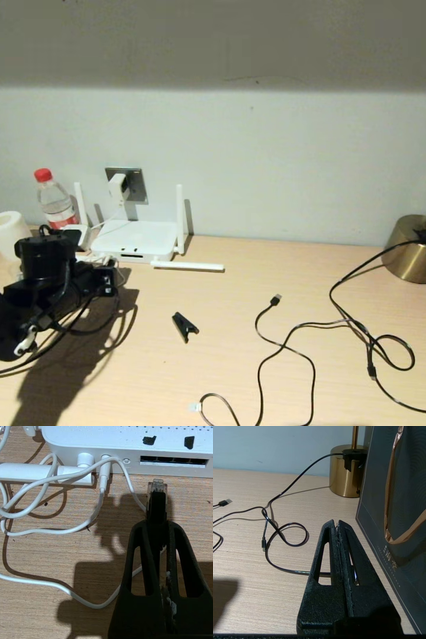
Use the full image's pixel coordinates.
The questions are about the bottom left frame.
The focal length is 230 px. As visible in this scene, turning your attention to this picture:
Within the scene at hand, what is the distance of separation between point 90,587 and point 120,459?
10.8 centimetres

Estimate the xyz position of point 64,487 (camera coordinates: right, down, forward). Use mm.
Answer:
(-37, -41, 213)

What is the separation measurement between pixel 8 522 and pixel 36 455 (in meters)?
0.070

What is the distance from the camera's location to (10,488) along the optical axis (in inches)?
8.63

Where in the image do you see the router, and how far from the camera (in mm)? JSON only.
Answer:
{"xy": [164, 430], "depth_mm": 177}

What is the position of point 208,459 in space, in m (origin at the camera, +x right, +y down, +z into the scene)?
(0.084, -0.061, 0.178)

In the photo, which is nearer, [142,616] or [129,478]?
[142,616]

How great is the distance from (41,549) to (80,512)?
0.148ft

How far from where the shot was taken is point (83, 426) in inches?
7.43

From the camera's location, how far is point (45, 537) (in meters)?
0.197

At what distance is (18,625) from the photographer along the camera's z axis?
0.575 ft

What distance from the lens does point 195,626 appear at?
71 mm

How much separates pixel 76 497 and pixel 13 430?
10.3 centimetres

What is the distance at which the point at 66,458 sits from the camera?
0.663 feet

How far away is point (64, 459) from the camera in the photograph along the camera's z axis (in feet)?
0.674

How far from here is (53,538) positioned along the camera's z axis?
0.196m
